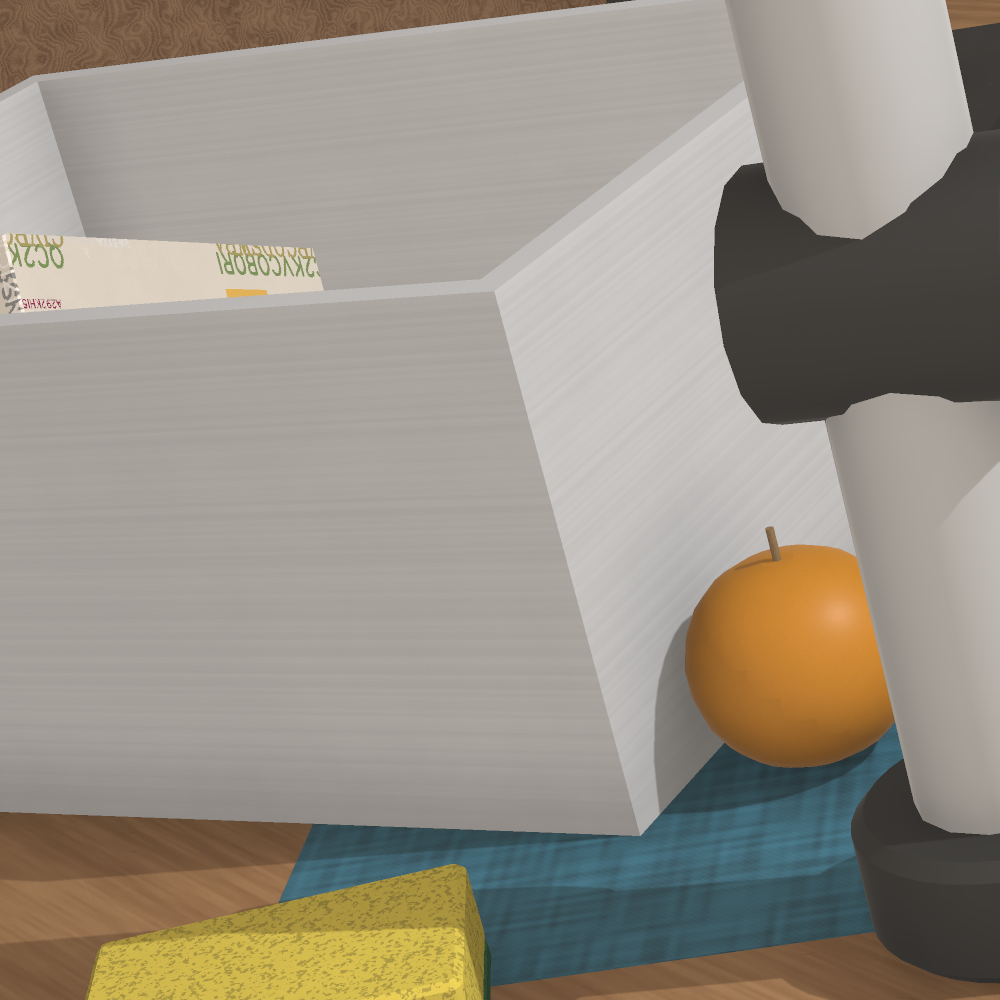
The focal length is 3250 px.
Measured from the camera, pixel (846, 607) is 0.92 meters away.
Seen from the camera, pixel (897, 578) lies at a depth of 0.79 meters.
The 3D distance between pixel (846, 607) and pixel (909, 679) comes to 0.12 meters.
